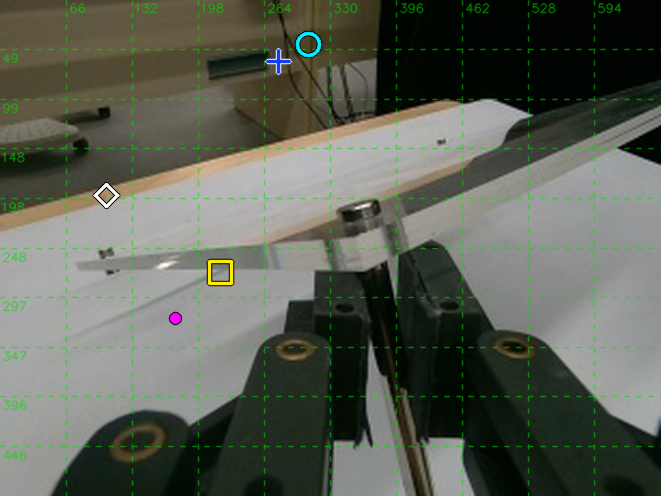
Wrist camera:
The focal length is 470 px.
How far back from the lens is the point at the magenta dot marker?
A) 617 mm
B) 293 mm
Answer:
B)
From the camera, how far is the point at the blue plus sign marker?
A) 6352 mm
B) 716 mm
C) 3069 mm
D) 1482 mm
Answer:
D)
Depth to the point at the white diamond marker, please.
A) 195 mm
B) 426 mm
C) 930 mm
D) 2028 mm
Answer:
B)
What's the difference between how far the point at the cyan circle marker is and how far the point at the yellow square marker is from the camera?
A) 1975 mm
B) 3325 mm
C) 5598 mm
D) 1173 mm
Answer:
D)
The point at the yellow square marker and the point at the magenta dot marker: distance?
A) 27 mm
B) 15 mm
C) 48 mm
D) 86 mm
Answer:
C)
